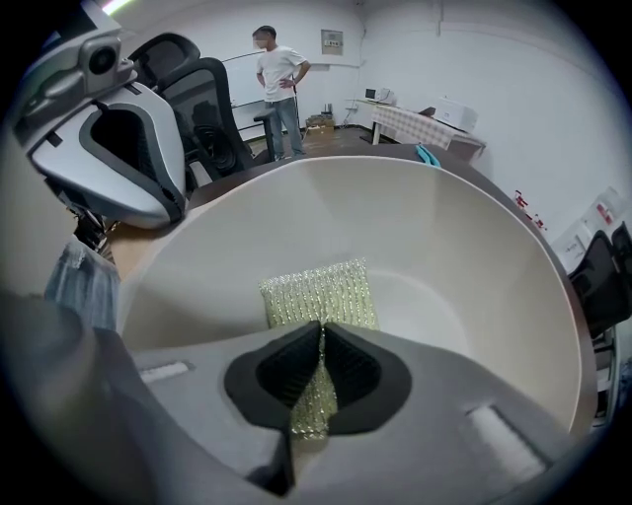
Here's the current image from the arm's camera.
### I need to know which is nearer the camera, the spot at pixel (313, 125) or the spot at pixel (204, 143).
the spot at pixel (204, 143)

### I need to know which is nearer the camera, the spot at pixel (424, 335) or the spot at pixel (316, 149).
the spot at pixel (424, 335)

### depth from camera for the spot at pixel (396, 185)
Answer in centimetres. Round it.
12 centimetres

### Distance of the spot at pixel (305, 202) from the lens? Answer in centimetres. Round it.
12 centimetres

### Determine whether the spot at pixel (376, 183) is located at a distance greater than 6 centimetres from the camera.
yes

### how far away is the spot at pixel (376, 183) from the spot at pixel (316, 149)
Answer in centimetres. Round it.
260 centimetres

